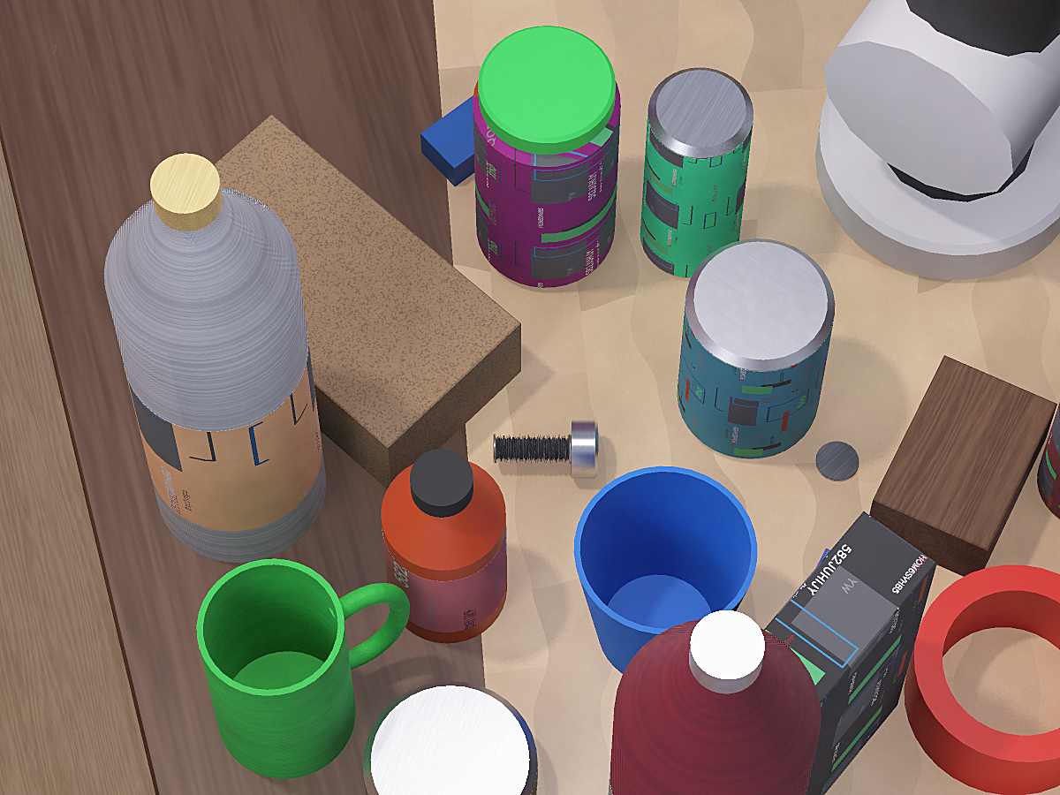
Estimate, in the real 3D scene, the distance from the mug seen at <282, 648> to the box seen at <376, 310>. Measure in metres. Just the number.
0.18

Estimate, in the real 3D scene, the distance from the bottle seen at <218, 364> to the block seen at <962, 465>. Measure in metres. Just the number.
0.40

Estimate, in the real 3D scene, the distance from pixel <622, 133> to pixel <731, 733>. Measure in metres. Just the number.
0.52

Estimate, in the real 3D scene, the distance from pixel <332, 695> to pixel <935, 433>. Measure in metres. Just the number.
0.34

